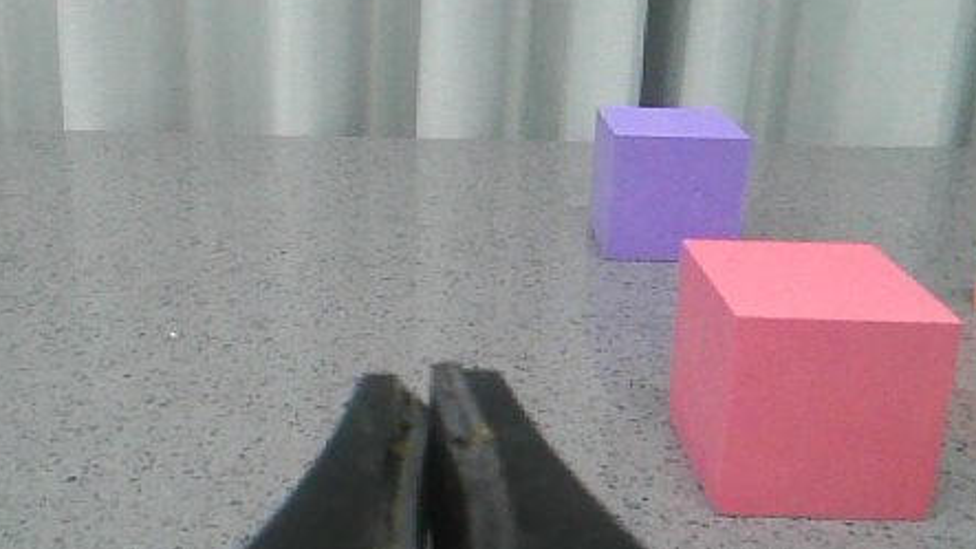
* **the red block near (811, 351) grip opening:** 8.0 cm
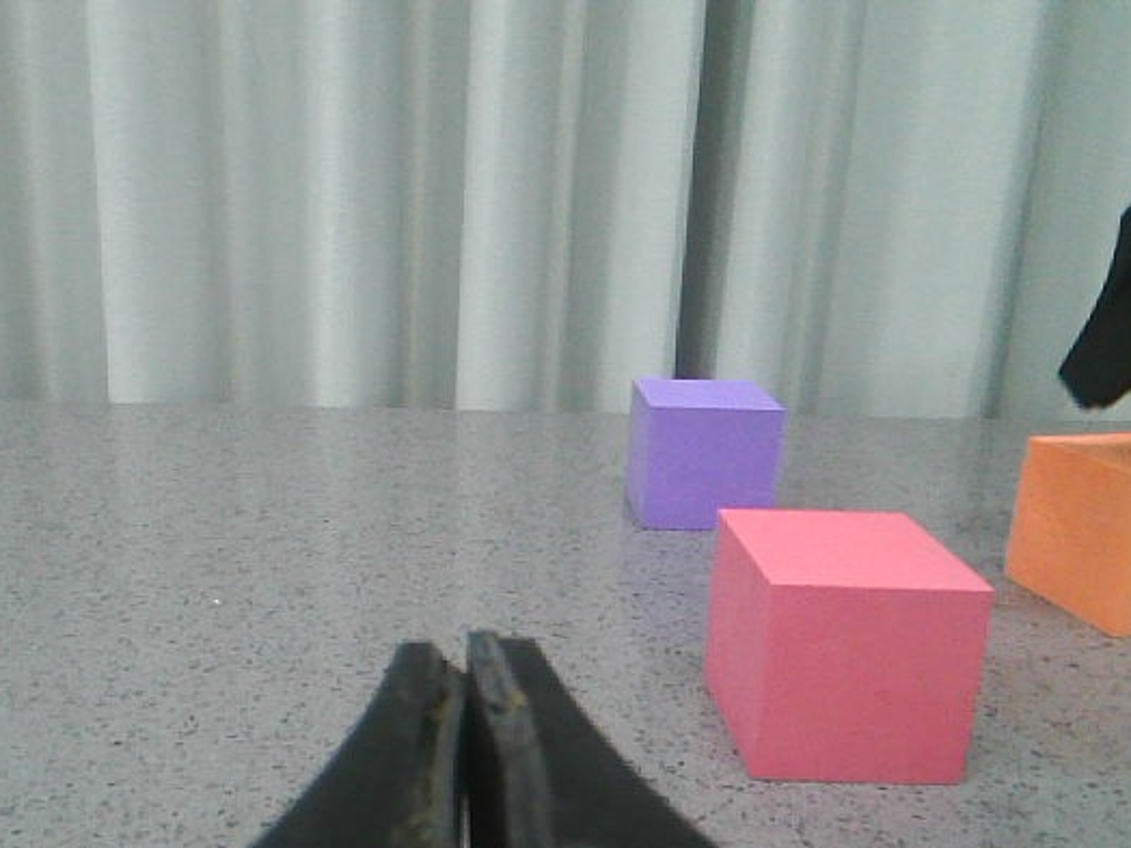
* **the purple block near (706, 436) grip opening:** 6.9 cm
